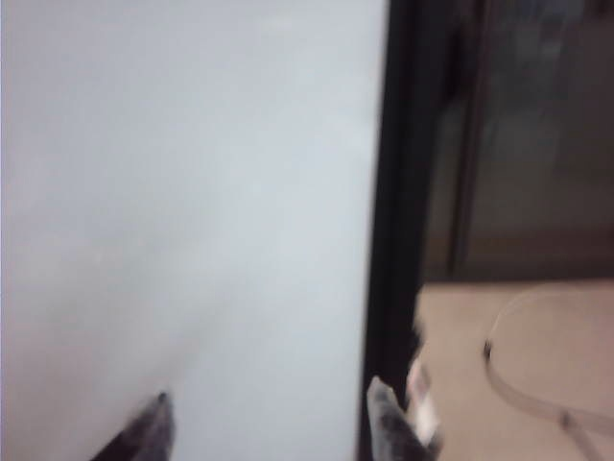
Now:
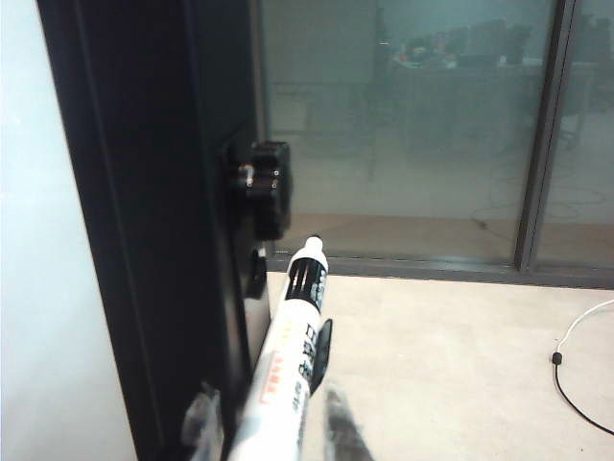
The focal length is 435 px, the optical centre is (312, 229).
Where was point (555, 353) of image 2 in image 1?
[486, 343]
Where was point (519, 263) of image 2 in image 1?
[454, 266]
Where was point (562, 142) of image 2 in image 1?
[481, 167]
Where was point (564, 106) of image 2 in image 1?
[481, 138]
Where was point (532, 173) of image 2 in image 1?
[460, 192]
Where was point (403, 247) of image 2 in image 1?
hidden
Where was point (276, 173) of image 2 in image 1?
moved
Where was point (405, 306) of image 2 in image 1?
hidden
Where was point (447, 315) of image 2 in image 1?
hidden
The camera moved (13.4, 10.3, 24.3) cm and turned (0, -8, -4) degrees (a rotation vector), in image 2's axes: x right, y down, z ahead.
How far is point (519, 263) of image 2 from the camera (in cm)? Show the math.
Match in image 1: (454, 266)
Lens distortion: small
Without the rotation = (454, 266) rotated by (0, 8, 4) degrees = (522, 281)
Disparity in y = 281 − 263 = 18 px
Pixels from centre = 281 − 229 = 52 px
Depth = (focal length × move down − pixels from centre × move ahead) ÷ disparity = (435 × 10.3 − 52 × 24.3) ÷ 18 = (4480.5 − 1263.6) ÷ 18 = 3216.9 ÷ 18 = 178.7 cm
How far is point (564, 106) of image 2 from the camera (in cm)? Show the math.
Match in image 1: (481, 138)
Lens distortion: small
Without the rotation = (481, 138) rotated by (0, 8, 4) degrees = (562, 147)
Disparity in y = 147 − 106 = 41 px
Pixels from centre = 147 − 229 = -82 px
Depth = (focal length × move down − pixels from centre × move ahead) ÷ disparity = (435 × 10.3 − (-82) × 24.3) ÷ 41 = (4480.5 − (-1992.6)) ÷ 41 = 6473.1 ÷ 41 = 157.9 cm
